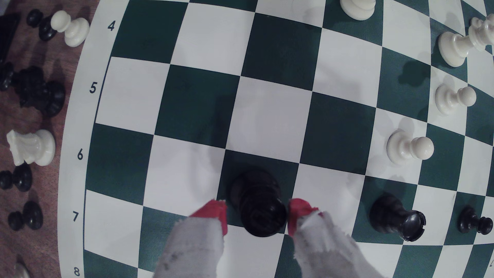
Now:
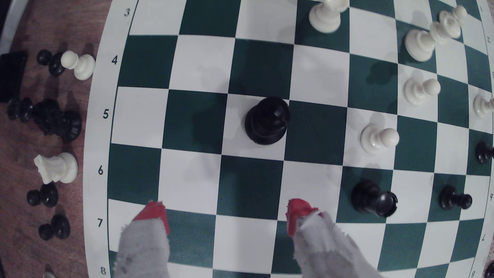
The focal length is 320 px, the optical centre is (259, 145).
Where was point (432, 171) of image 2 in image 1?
[455, 189]
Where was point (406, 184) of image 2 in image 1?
[429, 202]
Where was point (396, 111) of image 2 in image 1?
[426, 119]
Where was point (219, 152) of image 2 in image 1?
[223, 146]
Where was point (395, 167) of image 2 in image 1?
[420, 182]
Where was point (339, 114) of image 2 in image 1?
[366, 115]
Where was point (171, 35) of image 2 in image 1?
[180, 2]
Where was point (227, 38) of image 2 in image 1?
[246, 12]
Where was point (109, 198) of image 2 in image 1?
[87, 189]
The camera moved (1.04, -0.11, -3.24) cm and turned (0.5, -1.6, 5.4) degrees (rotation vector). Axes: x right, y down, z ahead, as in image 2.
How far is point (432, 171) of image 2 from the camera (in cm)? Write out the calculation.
Match in image 1: (455, 189)
Lens distortion: too large to triangulate
Depth by eye ≈ 19.5 cm
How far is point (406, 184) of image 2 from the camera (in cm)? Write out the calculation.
Match in image 1: (429, 202)
Lens distortion: too large to triangulate
Depth by eye ≈ 19.4 cm
